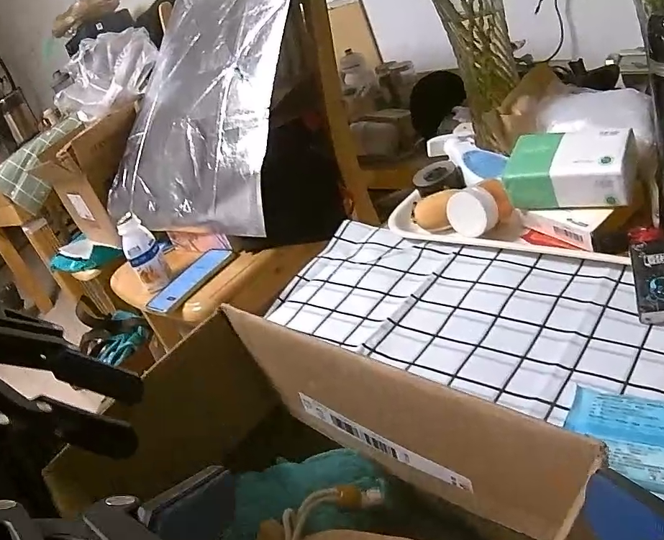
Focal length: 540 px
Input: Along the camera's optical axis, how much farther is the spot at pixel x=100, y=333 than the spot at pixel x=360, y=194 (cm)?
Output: 21.4
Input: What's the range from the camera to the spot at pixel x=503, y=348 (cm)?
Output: 45.2
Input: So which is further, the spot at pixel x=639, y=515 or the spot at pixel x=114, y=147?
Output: spot at pixel x=114, y=147
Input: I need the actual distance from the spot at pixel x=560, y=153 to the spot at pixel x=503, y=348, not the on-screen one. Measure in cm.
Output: 22.2
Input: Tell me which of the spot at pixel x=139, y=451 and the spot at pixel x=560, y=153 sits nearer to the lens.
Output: spot at pixel x=139, y=451
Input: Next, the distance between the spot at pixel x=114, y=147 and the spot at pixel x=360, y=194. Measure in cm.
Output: 54.8
